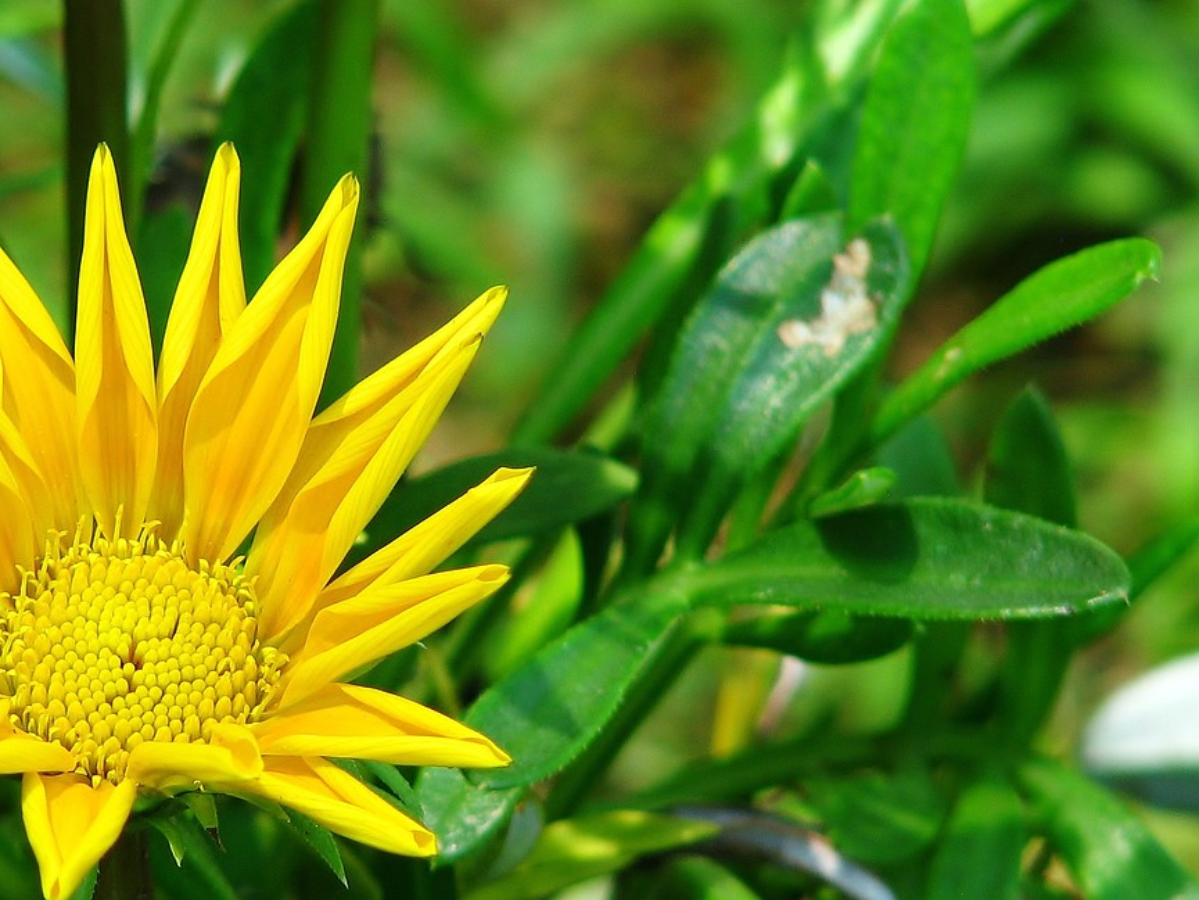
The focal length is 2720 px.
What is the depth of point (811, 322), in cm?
22.5
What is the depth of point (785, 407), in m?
0.23
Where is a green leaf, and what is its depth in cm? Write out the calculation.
Pixel: (919, 566)
Edges: (689, 574), (1122, 566)
Size in the image = sqrt((1122 - 689)^2 + (574 - 566)^2) = 433 px
Actual size: about 3.4 cm
Depth = focal length * actual size / size in the image = 2720 * 3.4 / 433 = 21.4 cm
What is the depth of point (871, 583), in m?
0.21
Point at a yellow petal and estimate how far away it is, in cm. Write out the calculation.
Pixel: (262, 387)
Edges: (196, 554), (348, 178)
Size in the image = sqrt((348 - 196)^2 + (554 - 178)^2) = 406 px
Actual size: about 3.0 cm
Depth = focal length * actual size / size in the image = 2720 * 3.0 / 406 = 20.1 cm
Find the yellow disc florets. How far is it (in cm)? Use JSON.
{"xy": [128, 646], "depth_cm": 20.2}
